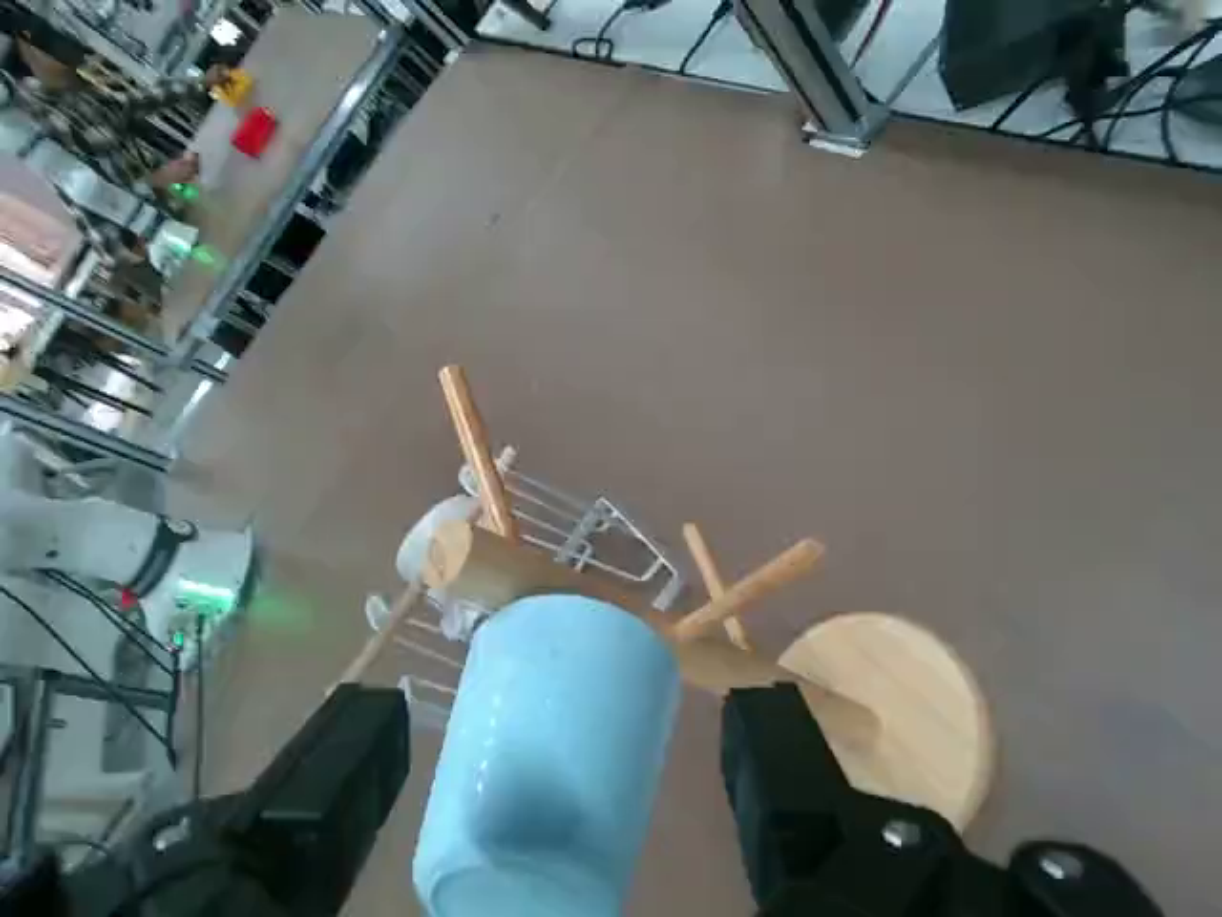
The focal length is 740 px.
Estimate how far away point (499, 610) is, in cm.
24.8
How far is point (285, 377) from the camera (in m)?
1.472
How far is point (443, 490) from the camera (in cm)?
91.6
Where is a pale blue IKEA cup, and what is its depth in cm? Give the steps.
Position in the image: (562, 721)
Endpoints: (445, 740), (654, 794)
Apparent span = √((654 − 445)² + (794 − 740)²) = 216 px
True span ≈ 6.2 cm
Depth = focal length × true span ÷ apparent span = 740 × 6.2 ÷ 216 = 21.2 cm
